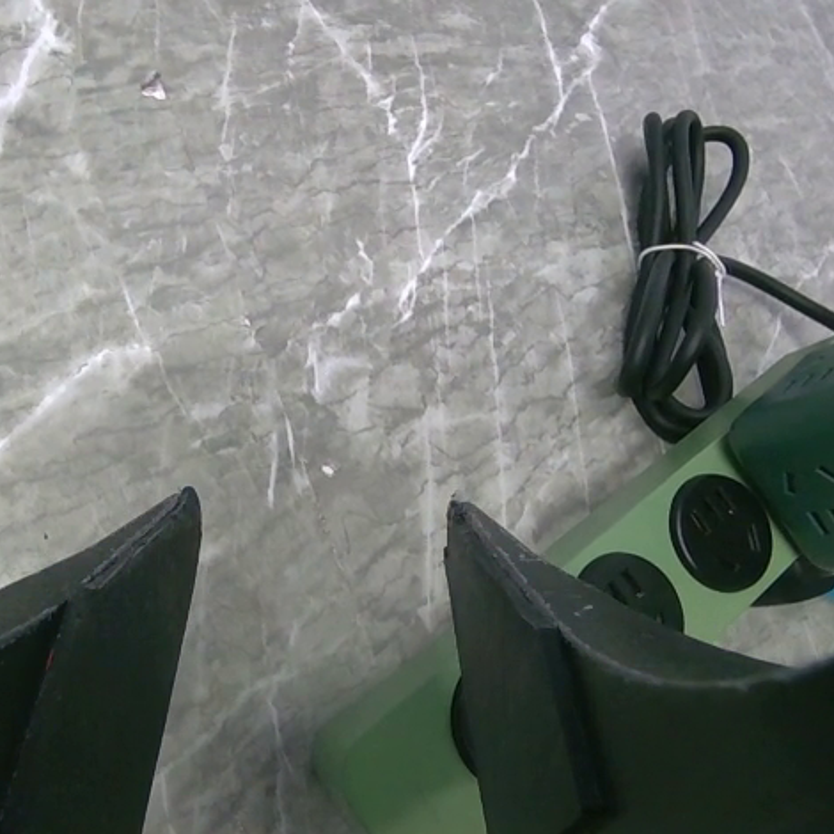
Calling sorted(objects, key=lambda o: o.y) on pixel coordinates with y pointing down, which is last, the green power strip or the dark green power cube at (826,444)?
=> The green power strip
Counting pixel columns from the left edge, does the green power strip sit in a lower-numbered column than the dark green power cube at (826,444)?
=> Yes
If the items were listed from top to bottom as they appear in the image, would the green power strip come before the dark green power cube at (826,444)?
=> No
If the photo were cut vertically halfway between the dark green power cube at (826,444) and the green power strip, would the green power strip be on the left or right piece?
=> Left
